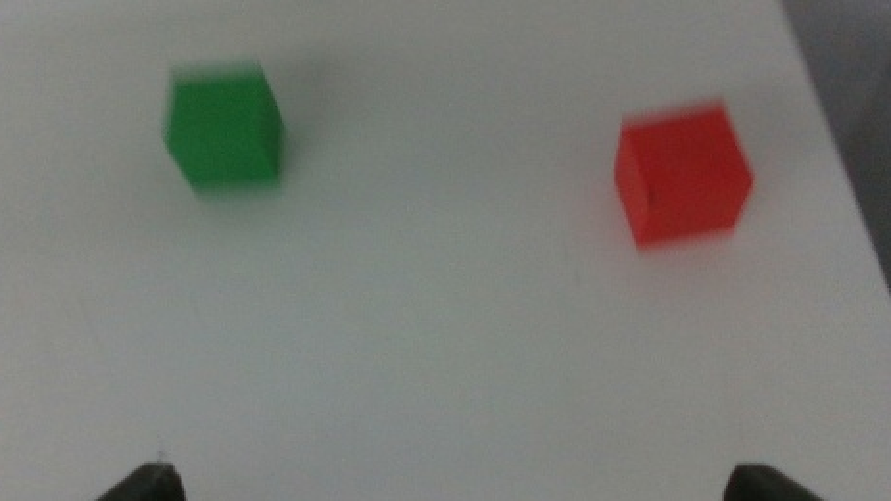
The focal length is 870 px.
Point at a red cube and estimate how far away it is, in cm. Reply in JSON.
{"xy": [682, 173], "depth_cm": 42.8}
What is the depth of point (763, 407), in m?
0.416
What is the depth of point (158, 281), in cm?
49.8
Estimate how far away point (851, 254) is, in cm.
45.0
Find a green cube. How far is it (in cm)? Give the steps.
Location: (225, 127)
Edges: (220, 69), (228, 188)
Size in the image = √((228 − 220)² + (188 − 69)²) = 119 px
Actual size ≈ 6.8 cm
Depth = focal length × actual size / size in the image = 870 × 6.8 / 119 = 49.7 cm
